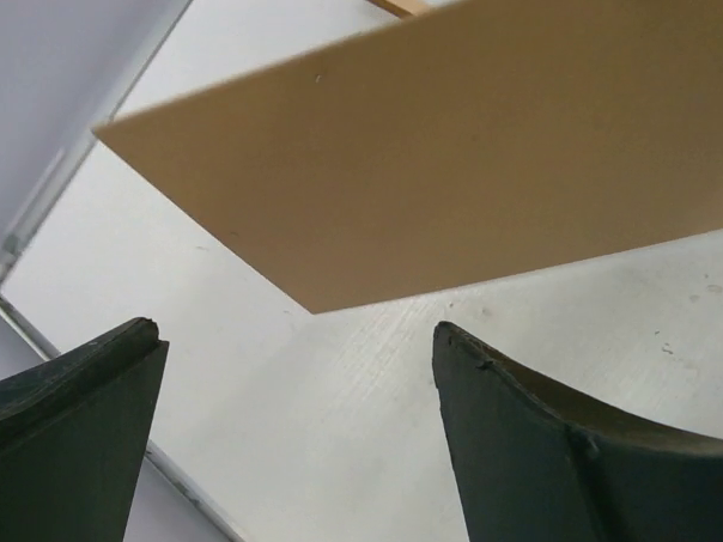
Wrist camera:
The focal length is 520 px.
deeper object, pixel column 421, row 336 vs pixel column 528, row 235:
pixel column 421, row 336
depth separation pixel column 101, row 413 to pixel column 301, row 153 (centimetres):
15.4
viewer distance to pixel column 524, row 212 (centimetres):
32.4
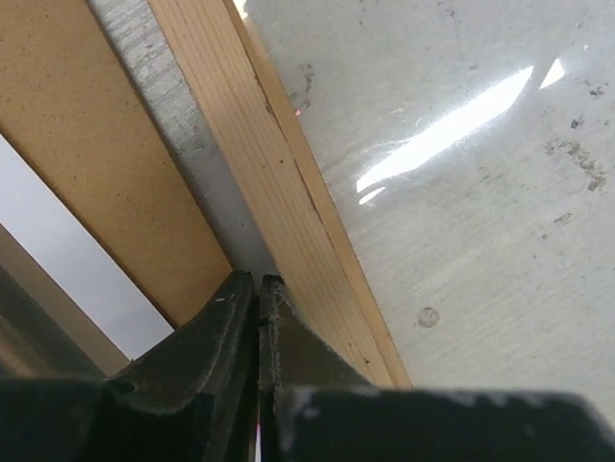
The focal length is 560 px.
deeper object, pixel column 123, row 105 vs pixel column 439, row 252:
pixel column 439, row 252
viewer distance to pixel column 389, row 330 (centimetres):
16.8
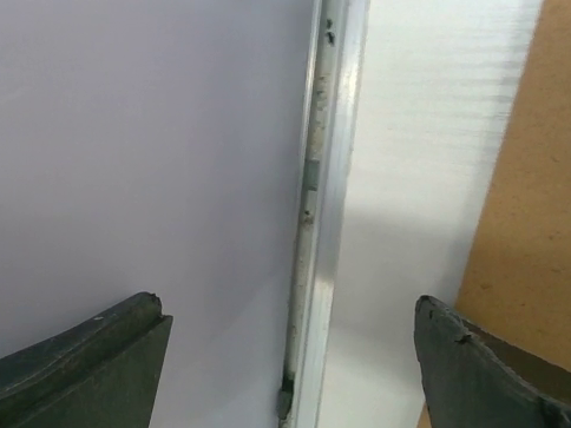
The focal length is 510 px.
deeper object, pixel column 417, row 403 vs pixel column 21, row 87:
pixel column 417, row 403
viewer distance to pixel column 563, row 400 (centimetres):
7.0
